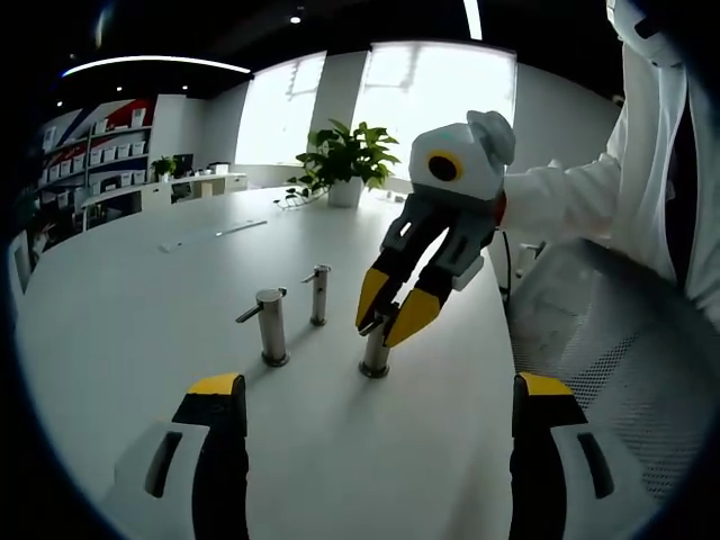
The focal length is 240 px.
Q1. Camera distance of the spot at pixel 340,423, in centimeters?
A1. 14.4 cm

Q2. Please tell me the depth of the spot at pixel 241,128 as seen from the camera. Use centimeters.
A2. 311.0 cm

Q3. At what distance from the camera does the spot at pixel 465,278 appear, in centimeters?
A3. 17.0 cm

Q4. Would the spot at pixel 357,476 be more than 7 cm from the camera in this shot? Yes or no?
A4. yes

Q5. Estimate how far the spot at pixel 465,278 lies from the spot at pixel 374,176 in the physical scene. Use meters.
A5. 0.782 m

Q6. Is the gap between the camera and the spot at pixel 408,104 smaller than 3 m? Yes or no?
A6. yes

